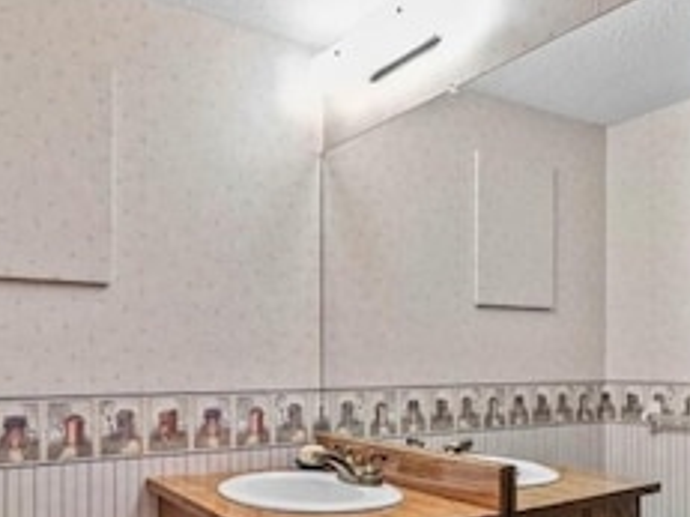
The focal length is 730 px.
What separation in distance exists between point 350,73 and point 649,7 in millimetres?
1032

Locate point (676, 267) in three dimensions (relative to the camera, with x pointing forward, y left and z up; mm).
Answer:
(1269, -569, -25)

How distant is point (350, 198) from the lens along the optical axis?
223 cm

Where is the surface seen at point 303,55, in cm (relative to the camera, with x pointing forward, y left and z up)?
(237, 13, 62)

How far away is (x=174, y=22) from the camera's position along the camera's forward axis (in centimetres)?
214

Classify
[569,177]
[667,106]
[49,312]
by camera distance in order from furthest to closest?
[49,312], [569,177], [667,106]

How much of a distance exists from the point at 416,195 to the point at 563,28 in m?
0.60

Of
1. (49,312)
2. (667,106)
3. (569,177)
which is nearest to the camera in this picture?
(667,106)

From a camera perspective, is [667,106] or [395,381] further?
[395,381]

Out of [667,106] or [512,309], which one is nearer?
[667,106]

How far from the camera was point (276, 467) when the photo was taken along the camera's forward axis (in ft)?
6.94

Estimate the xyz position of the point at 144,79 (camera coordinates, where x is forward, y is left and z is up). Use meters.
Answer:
(2.07, 0.55, 0.48)

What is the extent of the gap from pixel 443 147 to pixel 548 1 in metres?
0.45

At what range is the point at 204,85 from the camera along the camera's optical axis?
2169mm

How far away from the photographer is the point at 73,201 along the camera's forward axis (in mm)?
1899

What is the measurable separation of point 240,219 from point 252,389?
19.9 inches

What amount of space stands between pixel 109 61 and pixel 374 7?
2.49 feet

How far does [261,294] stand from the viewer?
218cm

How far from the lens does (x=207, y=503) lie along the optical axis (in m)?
1.63

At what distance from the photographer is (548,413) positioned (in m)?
1.54

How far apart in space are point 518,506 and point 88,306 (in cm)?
119

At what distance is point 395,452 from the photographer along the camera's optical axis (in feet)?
6.15
